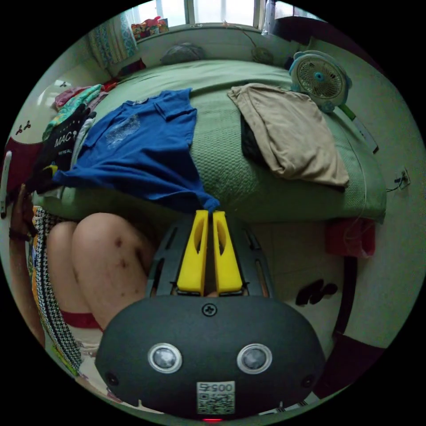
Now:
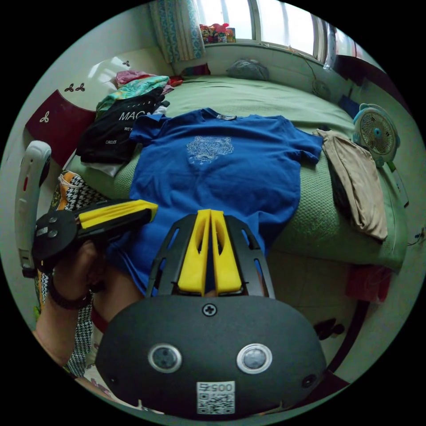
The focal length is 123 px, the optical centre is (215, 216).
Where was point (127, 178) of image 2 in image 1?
[69, 195]
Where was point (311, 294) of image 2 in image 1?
[285, 260]
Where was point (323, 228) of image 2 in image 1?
[233, 188]
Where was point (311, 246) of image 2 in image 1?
[229, 212]
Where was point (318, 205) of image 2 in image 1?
[219, 163]
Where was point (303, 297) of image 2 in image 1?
[277, 265]
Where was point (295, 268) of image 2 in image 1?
[258, 237]
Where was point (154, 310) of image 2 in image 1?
on the gripper
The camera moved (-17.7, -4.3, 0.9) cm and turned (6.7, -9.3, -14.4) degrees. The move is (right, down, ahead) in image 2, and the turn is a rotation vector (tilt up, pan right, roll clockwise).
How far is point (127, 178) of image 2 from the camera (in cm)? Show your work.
Same point in image 1: (69, 195)
Lens distortion: too large to triangulate
Depth ≈ 35.0 cm
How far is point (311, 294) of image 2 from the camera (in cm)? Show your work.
Same point in image 1: (285, 260)
Lens distortion: too large to triangulate
Depth ≈ 55.8 cm
